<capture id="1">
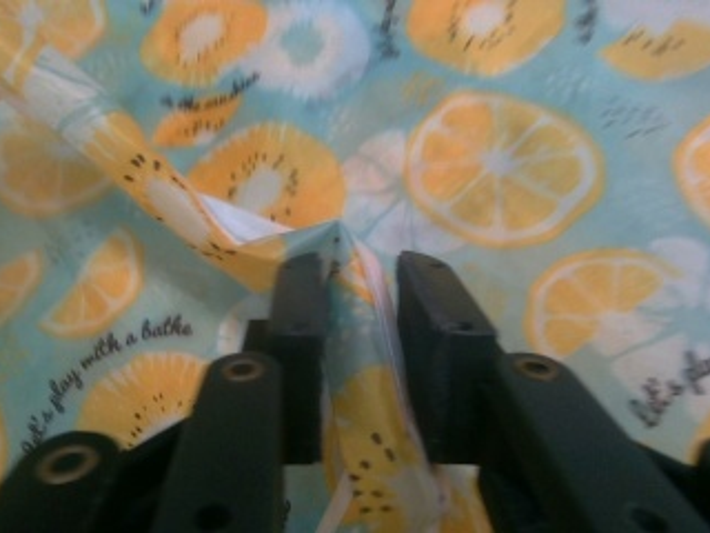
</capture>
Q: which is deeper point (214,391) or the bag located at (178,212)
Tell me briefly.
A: The bag located at (178,212) lies farther out.
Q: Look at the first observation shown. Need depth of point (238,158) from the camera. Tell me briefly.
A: That's 14 centimeters.
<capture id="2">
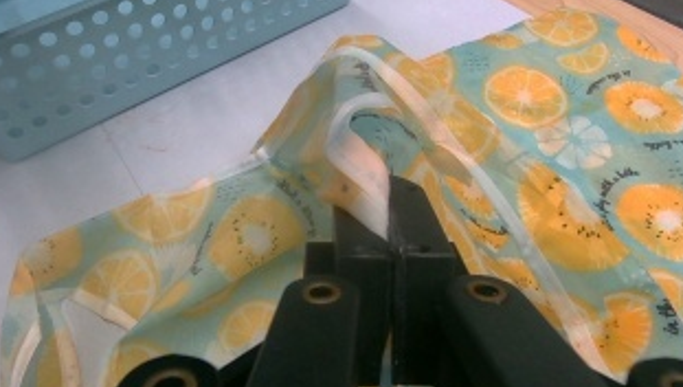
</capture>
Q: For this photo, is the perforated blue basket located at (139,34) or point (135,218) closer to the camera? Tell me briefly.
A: Point (135,218) is closer to the camera.
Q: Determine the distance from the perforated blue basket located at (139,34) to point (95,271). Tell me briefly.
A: Roughly 14 centimeters in a straight line.
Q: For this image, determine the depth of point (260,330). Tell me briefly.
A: Depth: 22 centimeters.
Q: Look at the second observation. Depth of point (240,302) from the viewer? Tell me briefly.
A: I'd estimate 23 centimeters.
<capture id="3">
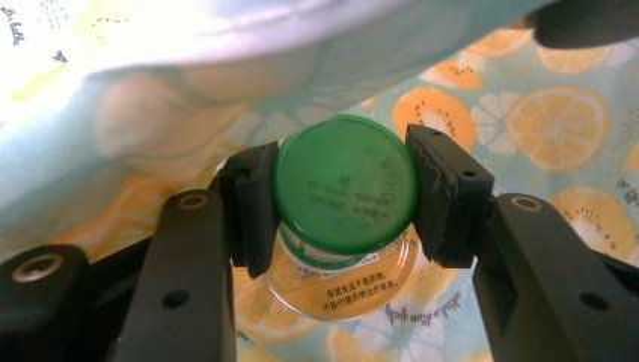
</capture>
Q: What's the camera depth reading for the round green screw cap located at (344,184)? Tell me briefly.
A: It's 9 centimeters away.
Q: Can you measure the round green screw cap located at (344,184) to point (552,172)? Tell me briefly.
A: Roughly 15 centimeters.
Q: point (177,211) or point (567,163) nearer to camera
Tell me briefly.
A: Point (177,211).
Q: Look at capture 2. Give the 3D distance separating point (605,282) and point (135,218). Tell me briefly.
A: About 23 centimeters.
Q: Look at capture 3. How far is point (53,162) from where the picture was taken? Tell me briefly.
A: It's 6 centimeters away.
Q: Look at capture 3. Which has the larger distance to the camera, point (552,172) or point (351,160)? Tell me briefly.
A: Probably point (552,172).
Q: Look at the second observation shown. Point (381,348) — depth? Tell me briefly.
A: Somewhere near 8 centimeters.
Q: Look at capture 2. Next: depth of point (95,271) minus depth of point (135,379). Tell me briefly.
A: Point (95,271) sits 18 centimeters further back.
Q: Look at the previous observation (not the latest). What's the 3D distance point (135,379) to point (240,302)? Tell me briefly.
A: roughly 18 centimeters
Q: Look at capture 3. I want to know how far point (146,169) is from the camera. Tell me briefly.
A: Its depth is about 7 centimeters.
